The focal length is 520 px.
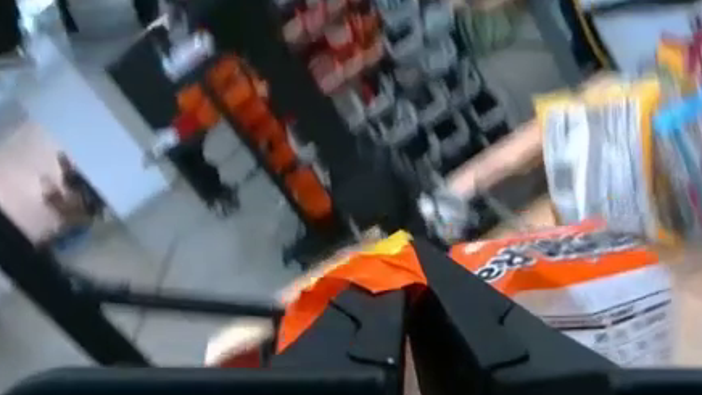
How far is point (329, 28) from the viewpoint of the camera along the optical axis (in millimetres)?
2180

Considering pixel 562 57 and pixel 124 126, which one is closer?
pixel 562 57

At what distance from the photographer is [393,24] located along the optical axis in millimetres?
2157

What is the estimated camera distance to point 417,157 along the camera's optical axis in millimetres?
2333

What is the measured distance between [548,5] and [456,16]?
1.585 feet

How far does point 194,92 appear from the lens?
8.701 feet

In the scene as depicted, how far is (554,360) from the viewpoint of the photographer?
0.196 feet

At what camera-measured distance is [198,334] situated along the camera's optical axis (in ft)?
9.31

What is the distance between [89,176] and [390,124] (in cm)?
350.8

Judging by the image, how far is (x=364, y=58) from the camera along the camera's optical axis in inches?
86.83

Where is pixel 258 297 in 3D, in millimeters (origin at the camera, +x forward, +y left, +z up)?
(2816, 496, -531)

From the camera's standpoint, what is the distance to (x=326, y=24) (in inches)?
85.69

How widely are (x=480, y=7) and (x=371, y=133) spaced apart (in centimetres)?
71.2

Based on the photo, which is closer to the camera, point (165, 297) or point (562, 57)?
point (165, 297)

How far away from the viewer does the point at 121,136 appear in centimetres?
467.1

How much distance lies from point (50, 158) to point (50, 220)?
564 mm

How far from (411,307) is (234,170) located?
272.2 cm

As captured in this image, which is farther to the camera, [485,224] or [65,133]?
[65,133]

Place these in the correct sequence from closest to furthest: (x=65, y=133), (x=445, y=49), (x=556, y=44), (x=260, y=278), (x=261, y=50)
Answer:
(x=261, y=50)
(x=445, y=49)
(x=556, y=44)
(x=260, y=278)
(x=65, y=133)

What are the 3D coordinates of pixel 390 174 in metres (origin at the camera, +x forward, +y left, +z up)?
(0.603, -0.046, 0.027)

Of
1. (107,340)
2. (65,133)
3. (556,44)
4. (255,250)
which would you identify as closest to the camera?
(107,340)

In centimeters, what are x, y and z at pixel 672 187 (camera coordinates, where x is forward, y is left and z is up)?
(43.0, -26.7, 0.8)

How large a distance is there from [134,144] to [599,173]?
15.696ft
